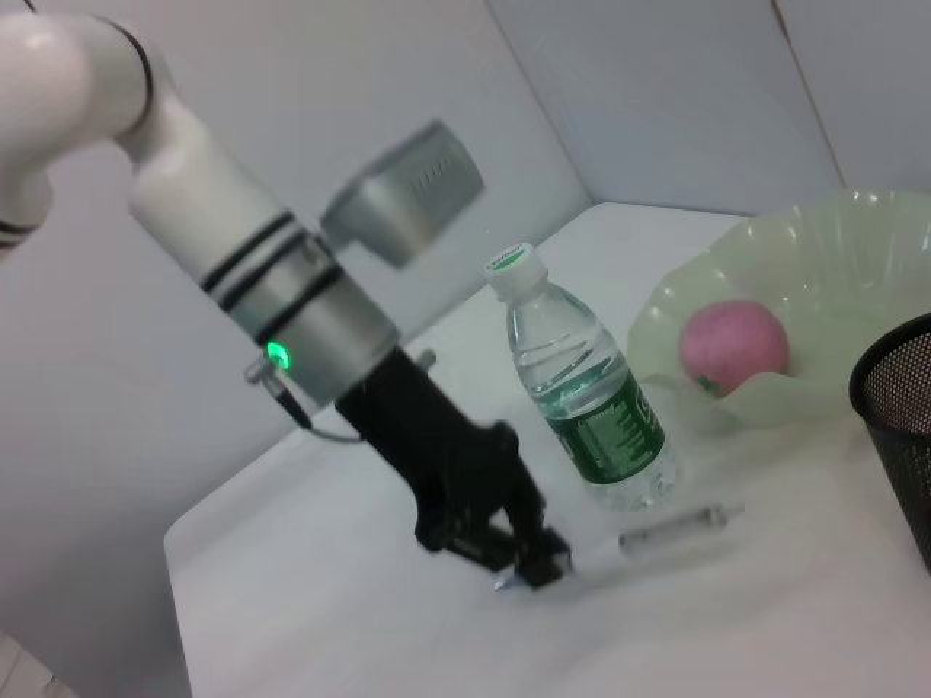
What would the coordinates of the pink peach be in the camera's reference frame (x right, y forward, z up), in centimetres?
(16.1, 55.0, 0.4)
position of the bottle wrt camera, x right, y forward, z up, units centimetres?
(6.2, 50.8, -2.1)
